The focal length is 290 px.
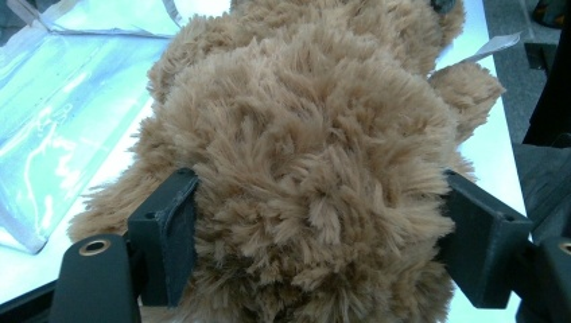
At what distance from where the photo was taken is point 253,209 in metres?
0.08

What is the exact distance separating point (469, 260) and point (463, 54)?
247 millimetres

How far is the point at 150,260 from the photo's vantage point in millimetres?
66

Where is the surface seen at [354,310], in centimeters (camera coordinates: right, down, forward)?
(1.9, 4.0, 7.9)

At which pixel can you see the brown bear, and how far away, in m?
(303,135), 0.080 m

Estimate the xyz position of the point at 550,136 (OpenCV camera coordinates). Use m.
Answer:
(0.386, -0.037, 0.423)

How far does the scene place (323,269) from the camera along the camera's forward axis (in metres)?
0.08

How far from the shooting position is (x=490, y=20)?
125.4 cm

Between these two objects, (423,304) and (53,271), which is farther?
(53,271)

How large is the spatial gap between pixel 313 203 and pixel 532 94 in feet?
4.23

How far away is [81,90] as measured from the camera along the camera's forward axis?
0.29 meters

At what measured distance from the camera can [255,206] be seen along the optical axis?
7.9cm

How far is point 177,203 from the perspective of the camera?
7.1 cm

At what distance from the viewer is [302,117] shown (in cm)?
8.1

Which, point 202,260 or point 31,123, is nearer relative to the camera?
point 202,260

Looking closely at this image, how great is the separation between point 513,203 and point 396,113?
5.80 inches

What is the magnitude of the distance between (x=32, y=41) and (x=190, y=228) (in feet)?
1.39
